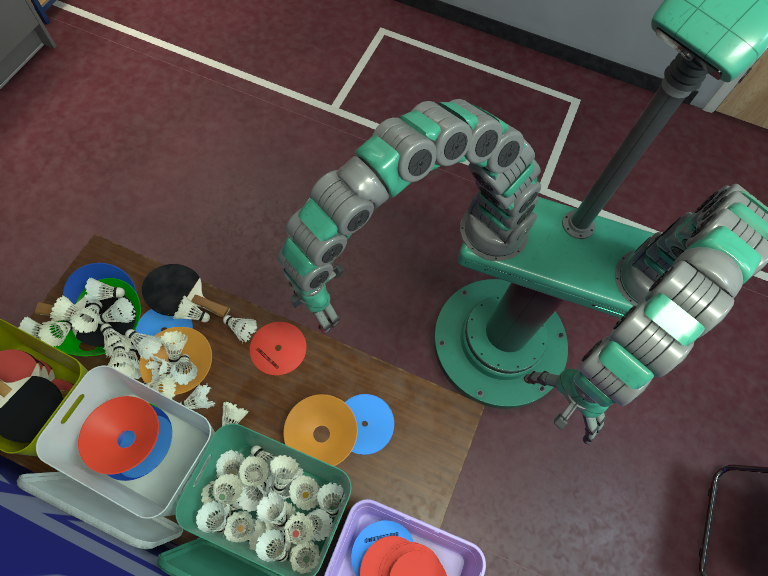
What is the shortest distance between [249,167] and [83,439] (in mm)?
1594

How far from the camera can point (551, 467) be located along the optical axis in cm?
212.6

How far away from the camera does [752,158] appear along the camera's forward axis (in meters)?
2.791

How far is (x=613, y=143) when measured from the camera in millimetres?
2784

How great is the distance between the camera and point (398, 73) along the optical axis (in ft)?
9.511

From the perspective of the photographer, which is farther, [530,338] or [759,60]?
[759,60]

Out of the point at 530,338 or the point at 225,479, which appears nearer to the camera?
the point at 225,479

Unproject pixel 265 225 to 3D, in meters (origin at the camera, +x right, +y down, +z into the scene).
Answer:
(-0.521, -0.275, 2.490)

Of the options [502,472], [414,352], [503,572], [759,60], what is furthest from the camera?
[759,60]

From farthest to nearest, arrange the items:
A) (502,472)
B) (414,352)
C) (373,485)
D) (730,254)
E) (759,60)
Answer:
1. (759,60)
2. (414,352)
3. (502,472)
4. (373,485)
5. (730,254)

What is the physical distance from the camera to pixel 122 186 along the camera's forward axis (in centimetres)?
253.4

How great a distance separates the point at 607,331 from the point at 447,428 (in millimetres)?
1212

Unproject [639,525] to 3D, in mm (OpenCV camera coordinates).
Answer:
(929, 863, 2058)

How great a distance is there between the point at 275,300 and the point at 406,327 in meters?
0.554

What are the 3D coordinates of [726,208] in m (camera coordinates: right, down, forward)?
(0.518, -0.120, 0.856)

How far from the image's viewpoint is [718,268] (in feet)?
2.562

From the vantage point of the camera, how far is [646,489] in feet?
6.928

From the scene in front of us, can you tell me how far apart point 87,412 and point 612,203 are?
90.50 inches

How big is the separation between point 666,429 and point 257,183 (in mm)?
2003

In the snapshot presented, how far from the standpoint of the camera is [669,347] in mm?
769

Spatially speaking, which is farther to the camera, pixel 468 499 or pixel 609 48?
pixel 609 48

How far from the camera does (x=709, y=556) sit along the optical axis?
2.027 m

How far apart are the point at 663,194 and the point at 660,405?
3.369 ft
